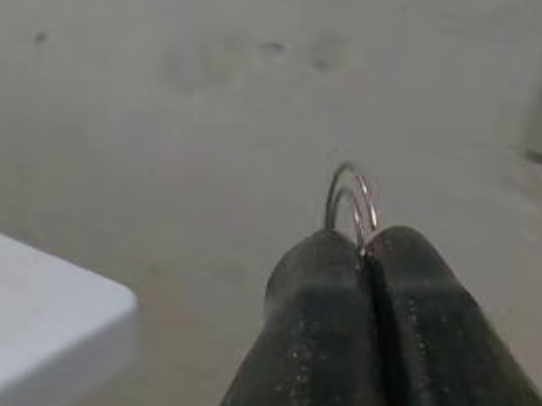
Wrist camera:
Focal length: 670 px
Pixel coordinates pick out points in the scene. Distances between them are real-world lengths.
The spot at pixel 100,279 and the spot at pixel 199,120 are 13.7 centimetres apart.
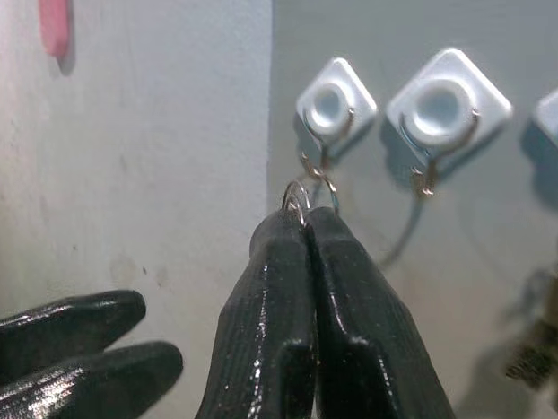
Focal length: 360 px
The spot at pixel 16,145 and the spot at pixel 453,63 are 87.8 centimetres apart.
